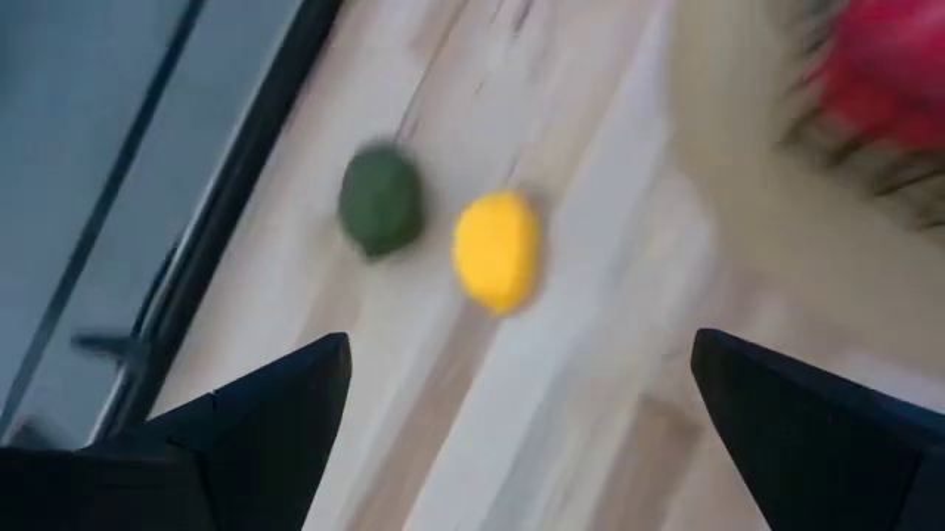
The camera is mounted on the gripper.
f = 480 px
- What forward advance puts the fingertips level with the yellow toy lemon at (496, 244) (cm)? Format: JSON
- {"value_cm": 16.1}
